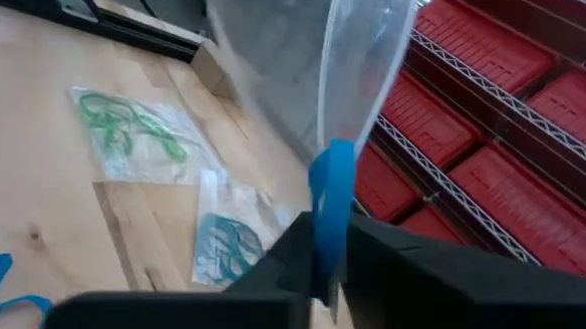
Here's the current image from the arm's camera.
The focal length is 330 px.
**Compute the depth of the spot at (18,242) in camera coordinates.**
approximately 22.6 centimeters

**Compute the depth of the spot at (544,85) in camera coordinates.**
approximately 109.4 centimeters

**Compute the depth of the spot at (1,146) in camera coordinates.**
approximately 27.4 centimeters

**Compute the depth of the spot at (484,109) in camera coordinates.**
approximately 116.4 centimeters

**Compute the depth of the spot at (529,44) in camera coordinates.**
approximately 111.4 centimeters

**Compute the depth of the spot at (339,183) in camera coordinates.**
approximately 8.6 centimeters

